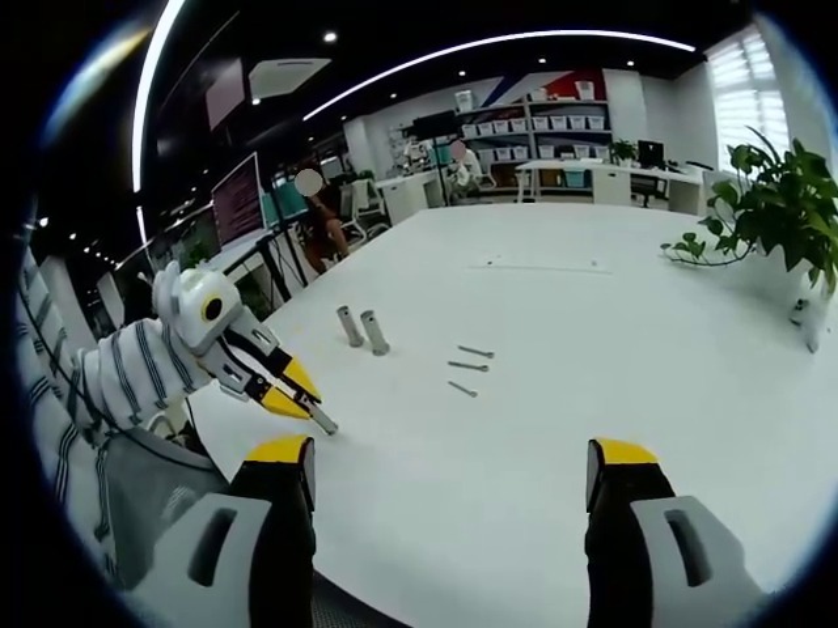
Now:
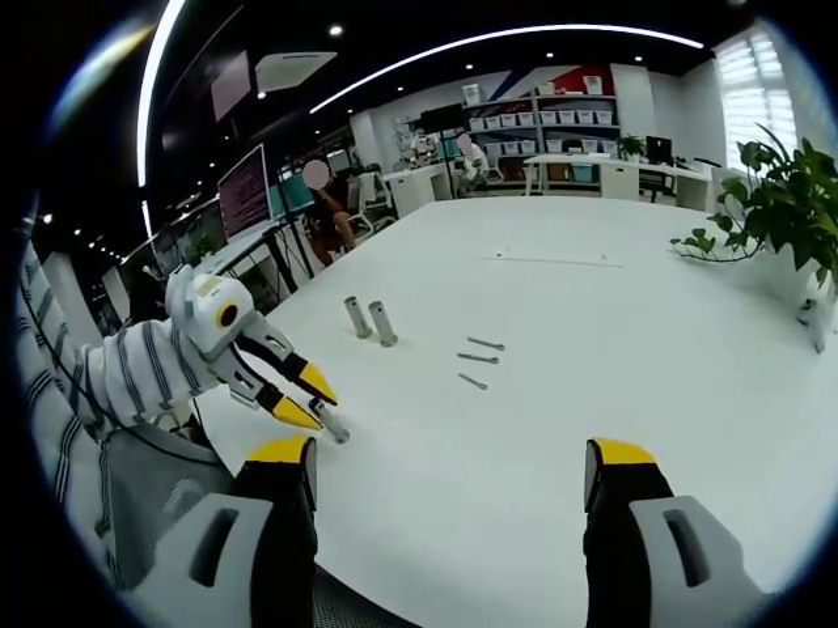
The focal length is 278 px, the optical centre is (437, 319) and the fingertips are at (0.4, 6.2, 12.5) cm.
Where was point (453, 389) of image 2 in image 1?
[444, 397]
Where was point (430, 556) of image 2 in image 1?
[425, 558]
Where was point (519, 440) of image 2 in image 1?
[510, 446]
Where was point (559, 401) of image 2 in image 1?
[550, 406]
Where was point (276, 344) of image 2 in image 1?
[262, 339]
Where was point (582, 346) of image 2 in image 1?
[572, 352]
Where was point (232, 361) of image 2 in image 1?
[221, 354]
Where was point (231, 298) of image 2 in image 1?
[215, 292]
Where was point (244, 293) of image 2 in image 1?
[229, 288]
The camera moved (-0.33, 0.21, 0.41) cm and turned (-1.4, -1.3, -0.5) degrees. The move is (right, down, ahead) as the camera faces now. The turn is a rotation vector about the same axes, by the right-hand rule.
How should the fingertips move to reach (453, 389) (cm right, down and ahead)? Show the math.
Match in image 1: (444, 397)
Lens distortion: small
Corrected for the turn = (444, 397) rotated by (1.4, 1.3, 0.5) degrees = (450, 390)
Parallax in x = 450 - 453 = -3 px, too small to triangulate
Depth ≈ 30.1 cm
Right of the camera ≈ 1.8 cm
Down from the camera ≈ 7.8 cm
From the fingertips = (right, down, depth) - fingertips = (1.8, 7.8, 30.1) - (0.4, 6.2, 12.5) = (1.4, 1.6, 17.6) cm
Would the fingertips close on that exact spot? no
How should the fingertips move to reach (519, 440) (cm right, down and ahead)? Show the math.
Match in image 1: (510, 446)
Lens distortion: small
Corrected for the turn = (510, 446) rotated by (1.4, 1.3, 0.5) degrees = (515, 439)
Parallax in x = 515 - 519 = -4 px, too small to triangulate
Depth ≈ 23.1 cm
Right of the camera ≈ 7.5 cm
Down from the camera ≈ 11.1 cm
From the fingertips = (right, down, depth) - fingertips = (7.5, 11.1, 23.1) - (0.4, 6.2, 12.5) = (7.1, 4.9, 10.6) cm
Would the fingertips close on that exact spot? no
